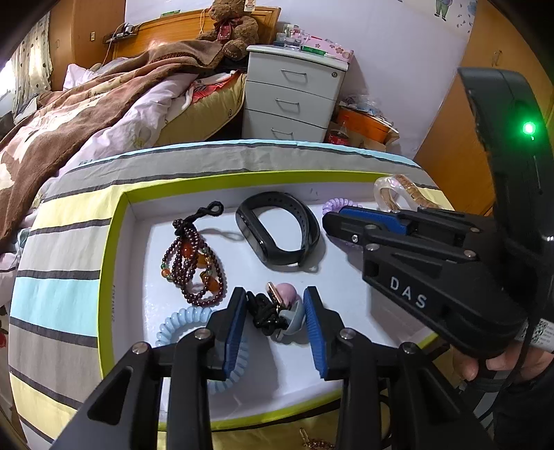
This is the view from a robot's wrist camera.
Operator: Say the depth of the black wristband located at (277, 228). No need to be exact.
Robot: 166 mm.
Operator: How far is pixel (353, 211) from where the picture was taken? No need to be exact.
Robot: 152 mm.
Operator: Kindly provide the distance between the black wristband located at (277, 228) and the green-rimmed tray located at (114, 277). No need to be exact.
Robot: 123 mm.
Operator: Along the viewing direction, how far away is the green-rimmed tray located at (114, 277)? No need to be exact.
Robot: 103 mm.
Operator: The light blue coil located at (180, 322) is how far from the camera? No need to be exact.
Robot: 109 mm.
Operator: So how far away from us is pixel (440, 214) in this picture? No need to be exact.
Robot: 116 mm.
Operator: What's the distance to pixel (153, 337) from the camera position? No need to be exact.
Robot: 104 mm.
